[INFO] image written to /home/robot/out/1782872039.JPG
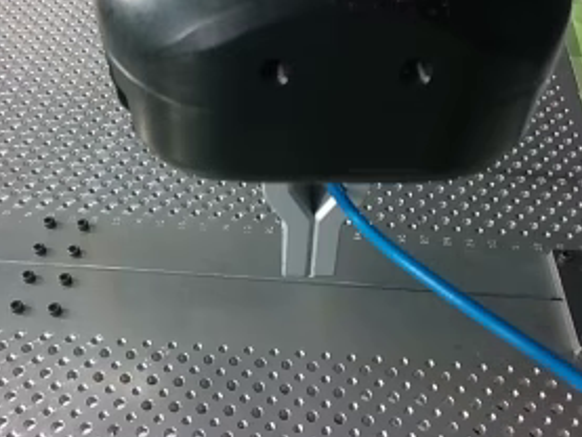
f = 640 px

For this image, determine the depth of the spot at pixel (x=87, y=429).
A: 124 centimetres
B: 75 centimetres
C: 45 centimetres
C: 45 centimetres
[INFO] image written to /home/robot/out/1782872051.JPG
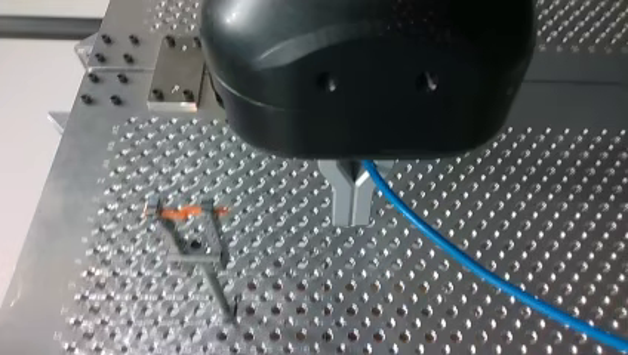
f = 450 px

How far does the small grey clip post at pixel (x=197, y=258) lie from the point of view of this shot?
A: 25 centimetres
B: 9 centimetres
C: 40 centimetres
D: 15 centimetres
A: 25 centimetres
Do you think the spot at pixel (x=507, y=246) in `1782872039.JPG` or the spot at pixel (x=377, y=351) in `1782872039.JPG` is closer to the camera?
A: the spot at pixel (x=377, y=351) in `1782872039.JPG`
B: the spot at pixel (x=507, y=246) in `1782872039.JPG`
A: the spot at pixel (x=377, y=351) in `1782872039.JPG`
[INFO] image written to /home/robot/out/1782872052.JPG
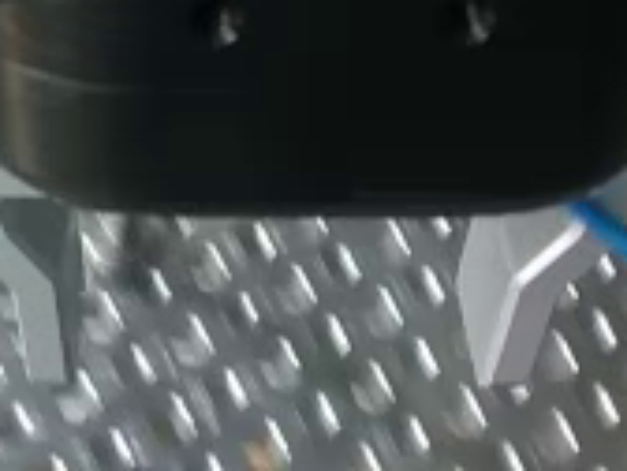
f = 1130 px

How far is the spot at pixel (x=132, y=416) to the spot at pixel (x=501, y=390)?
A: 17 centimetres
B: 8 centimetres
B: 8 centimetres
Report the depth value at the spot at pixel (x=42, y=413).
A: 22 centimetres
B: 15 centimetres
A: 22 centimetres
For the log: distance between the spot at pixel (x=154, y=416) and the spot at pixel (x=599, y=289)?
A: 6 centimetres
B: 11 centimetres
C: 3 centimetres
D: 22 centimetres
B: 11 centimetres
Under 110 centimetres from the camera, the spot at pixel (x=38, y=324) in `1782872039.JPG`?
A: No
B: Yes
B: Yes
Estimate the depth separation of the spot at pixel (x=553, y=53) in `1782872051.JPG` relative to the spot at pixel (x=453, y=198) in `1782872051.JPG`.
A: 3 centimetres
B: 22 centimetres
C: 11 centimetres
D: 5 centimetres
C: 11 centimetres
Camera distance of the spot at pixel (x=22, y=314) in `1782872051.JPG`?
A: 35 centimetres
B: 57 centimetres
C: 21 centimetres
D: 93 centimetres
A: 35 centimetres
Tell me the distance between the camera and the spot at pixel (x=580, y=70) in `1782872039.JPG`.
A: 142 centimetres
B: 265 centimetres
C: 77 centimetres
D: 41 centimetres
C: 77 centimetres
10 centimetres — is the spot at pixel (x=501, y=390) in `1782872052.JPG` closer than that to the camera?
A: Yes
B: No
B: No
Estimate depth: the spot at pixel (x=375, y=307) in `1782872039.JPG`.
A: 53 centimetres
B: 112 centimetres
A: 53 centimetres
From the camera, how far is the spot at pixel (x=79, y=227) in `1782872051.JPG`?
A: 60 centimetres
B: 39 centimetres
B: 39 centimetres
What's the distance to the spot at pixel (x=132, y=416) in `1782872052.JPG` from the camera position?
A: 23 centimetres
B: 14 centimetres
A: 23 centimetres
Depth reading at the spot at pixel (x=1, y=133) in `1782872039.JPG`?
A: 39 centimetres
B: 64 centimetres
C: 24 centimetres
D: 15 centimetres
B: 64 centimetres
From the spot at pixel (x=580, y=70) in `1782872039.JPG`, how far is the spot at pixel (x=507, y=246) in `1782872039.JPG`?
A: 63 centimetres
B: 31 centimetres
B: 31 centimetres
